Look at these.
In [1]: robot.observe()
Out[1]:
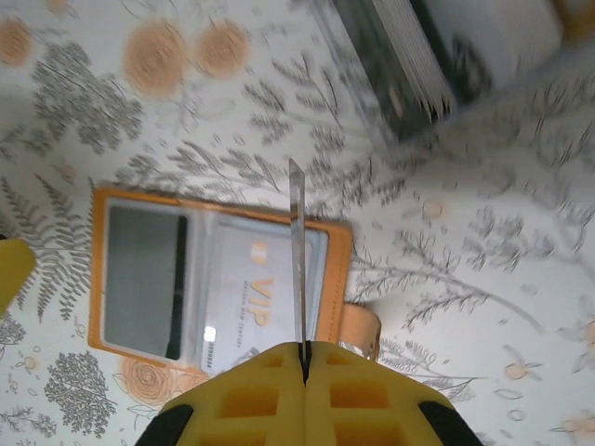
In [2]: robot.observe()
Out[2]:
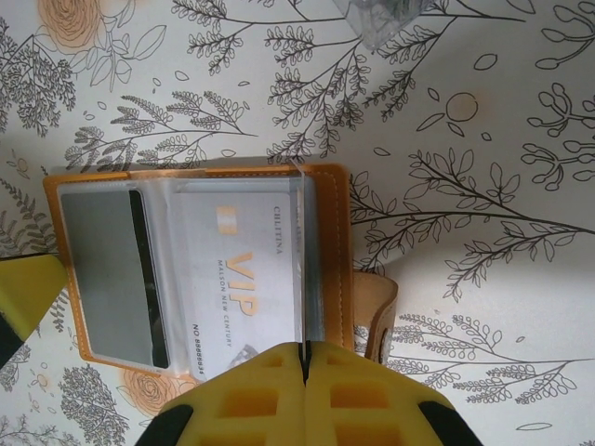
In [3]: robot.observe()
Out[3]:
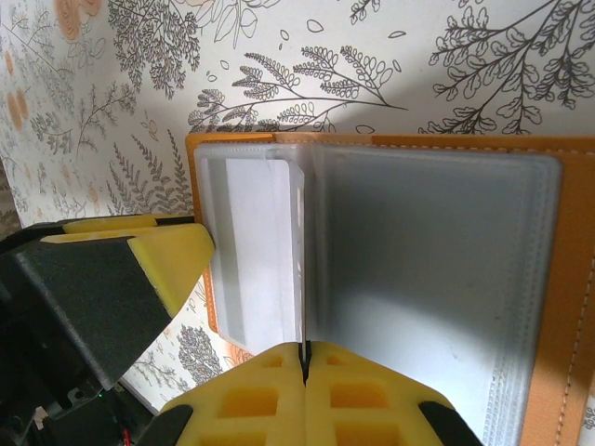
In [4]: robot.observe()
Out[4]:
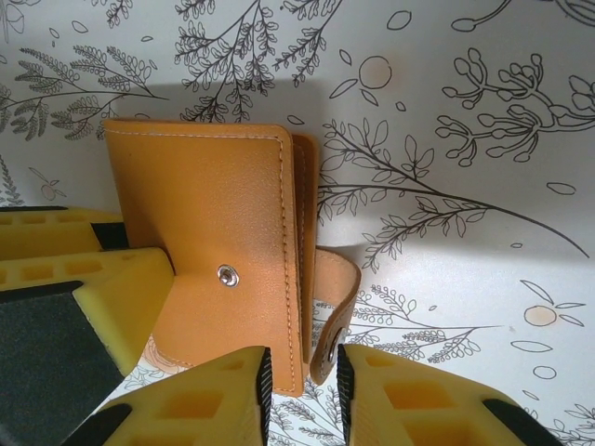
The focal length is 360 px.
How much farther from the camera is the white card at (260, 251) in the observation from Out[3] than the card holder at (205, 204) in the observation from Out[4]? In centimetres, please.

2.9 cm

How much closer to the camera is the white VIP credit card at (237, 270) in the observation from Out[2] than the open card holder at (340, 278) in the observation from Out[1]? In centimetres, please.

4.2 cm

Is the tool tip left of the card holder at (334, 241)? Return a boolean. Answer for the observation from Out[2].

true

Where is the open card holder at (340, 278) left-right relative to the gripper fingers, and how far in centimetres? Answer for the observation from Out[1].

right 2.0 cm

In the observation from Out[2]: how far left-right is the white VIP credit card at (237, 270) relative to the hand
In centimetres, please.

left 2.6 cm

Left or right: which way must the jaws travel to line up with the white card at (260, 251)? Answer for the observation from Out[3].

left

